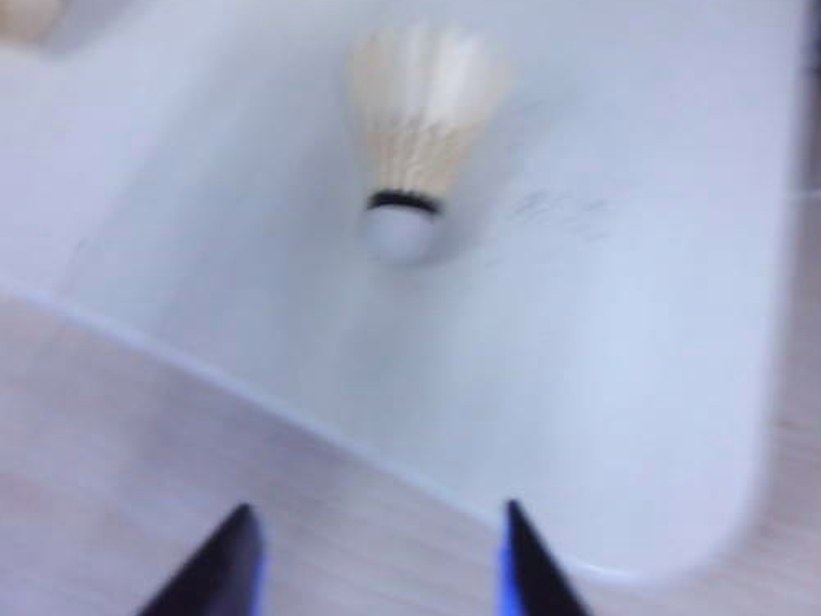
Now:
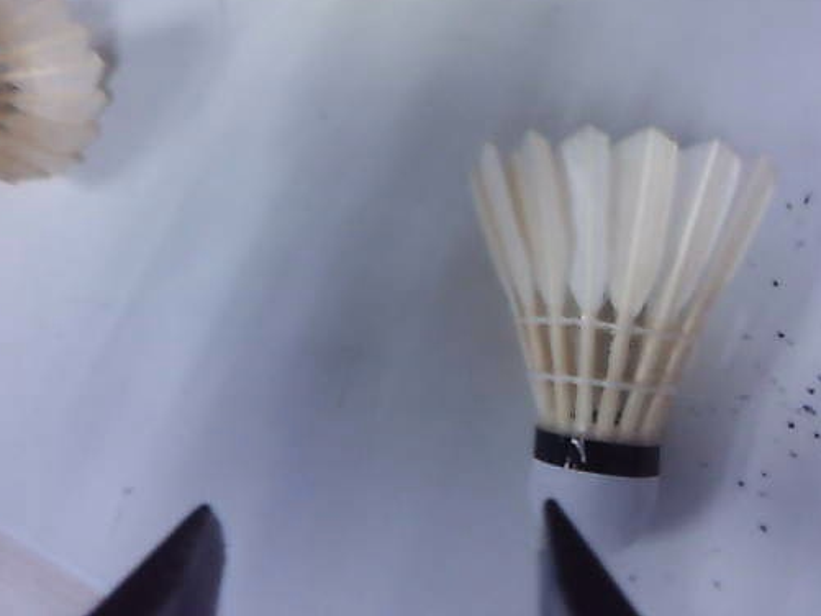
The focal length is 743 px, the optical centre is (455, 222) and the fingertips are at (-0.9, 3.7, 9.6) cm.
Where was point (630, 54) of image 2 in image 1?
[441, 20]
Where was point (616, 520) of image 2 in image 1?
[422, 237]
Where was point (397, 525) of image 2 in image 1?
[281, 257]
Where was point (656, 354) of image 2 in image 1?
[444, 148]
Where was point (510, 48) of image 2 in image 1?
[366, 9]
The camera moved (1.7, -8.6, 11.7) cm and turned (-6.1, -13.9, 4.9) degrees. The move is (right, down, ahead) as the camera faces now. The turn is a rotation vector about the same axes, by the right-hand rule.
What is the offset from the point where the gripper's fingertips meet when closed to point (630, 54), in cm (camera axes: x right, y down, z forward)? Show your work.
Match in image 1: (441, 20)
Lens distortion: small
With the camera's turn undone = (441, 20) rotated by (6.1, 13.9, -4.9) degrees = (605, -80)
Shift in y = -80 - 54 = -134 px
Pixels from centre = -80 - 222 = -302 px
Depth = (focal length · move down - pixels from centre · move ahead) / shift = (743 · (-8.6) - (-302) · 11.7) / (-134) = (-6389.8 - (-3533.4)) / (-134) = -2856.4 / (-134) = 21.3 cm
Right of the camera = (x - centre x) · depth / focal length = (630 - 455) · 21.3 / 743 = 5.0 cm
Down from the camera = (y - centre y) · depth / focal length = (54 - 222) · 21.3 / 743 = -4.8 cm
From the fingertips = (right, down, depth) - fingertips = (5.0, -4.8, 21.3) - (-0.9, 3.7, 9.6) = (5.9, -8.5, 11.7) cm
Would the fingertips close on that exact spot? no
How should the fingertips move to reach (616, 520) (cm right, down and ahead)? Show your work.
Match in image 1: (422, 237)
Lens distortion: small
With the camera's turn undone = (422, 237) rotated by (6.1, 13.9, -4.9) degrees = (602, 152)
Shift in y = 152 - 520 = -368 px
Pixels from centre = 152 - 222 = -70 px
Depth = (focal length · move down - pixels from centre · move ahead) / shift = (743 · (-8.6) - (-70) · 11.7) / (-368) = (-6389.8 - (-819)) / (-368) = -5570.8 / (-368) = 15.1 cm
Right of the camera = (x - centre x) · depth / focal length = (616 - 455) · 15.1 / 743 = 3.3 cm
Down from the camera = (y - centre y) · depth / focal length = (520 - 222) · 15.1 / 743 = 6.1 cm
From the fingertips = (right, down, depth) - fingertips = (3.3, 6.1, 15.1) - (-0.9, 3.7, 9.6) = (4.2, 2.4, 5.5) cm
Would the fingertips close on that exact spot? no
